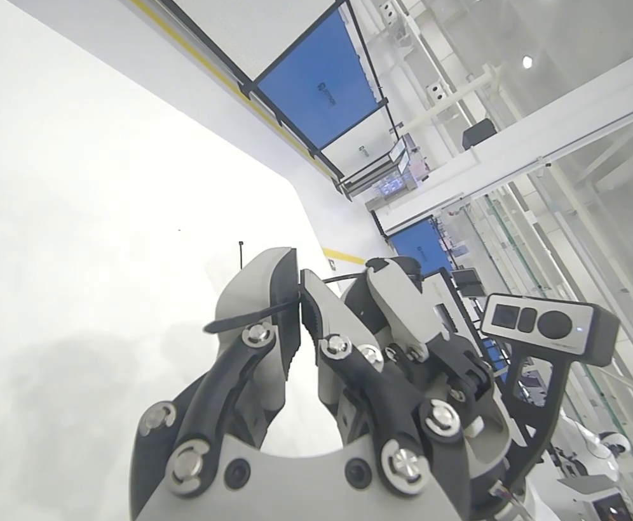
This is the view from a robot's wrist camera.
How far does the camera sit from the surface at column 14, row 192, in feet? 0.6
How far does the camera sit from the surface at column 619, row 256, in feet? 11.6
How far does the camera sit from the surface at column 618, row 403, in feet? 12.2
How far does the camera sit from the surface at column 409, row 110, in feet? 13.6
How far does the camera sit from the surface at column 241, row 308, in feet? 0.4
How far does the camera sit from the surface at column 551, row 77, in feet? 11.3
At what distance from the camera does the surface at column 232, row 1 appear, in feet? 6.1
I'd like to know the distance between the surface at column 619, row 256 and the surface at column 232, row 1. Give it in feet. 15.4
